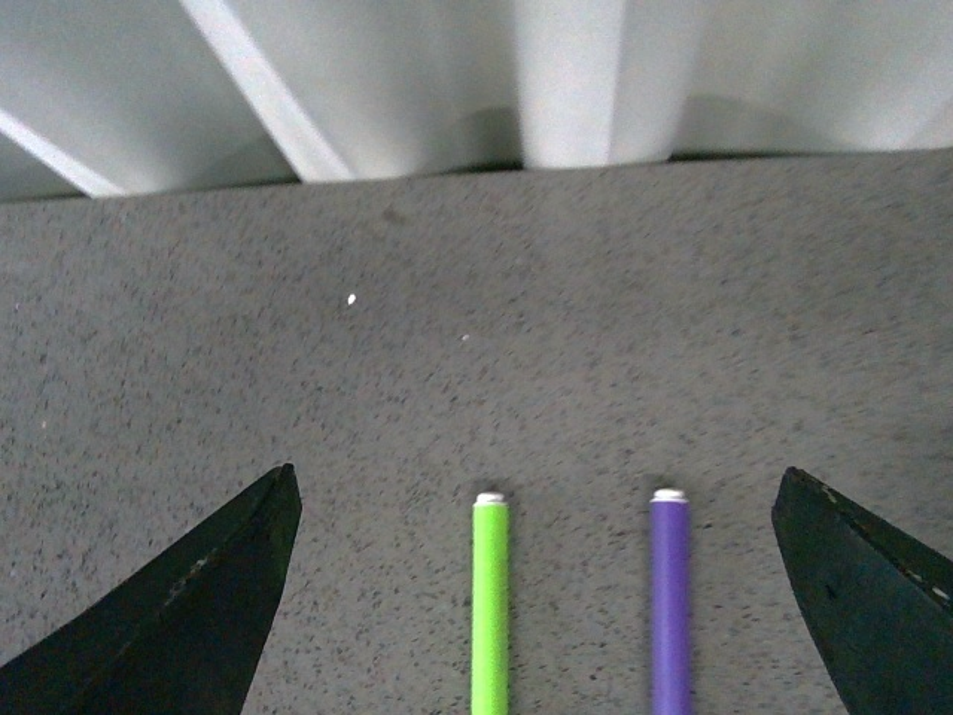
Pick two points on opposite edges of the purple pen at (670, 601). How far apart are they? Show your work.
Real size ~ 1.6 cm
Edges: (651, 602), (690, 601)
Apparent size = sqrt((690 - 651)**2 + (602 - 601)**2) = 39 px
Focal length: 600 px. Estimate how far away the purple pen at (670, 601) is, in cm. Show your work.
Distance = focal length * real size / apparent size = 600 * 1.6 / 39 = 24.6 cm
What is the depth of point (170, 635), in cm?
6.5
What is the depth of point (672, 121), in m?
0.32
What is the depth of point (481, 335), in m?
0.31
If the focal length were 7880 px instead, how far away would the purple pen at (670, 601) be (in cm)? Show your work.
Distance = focal length * real size / apparent size = 7880 * 1.6 / 39 = 323.3 cm
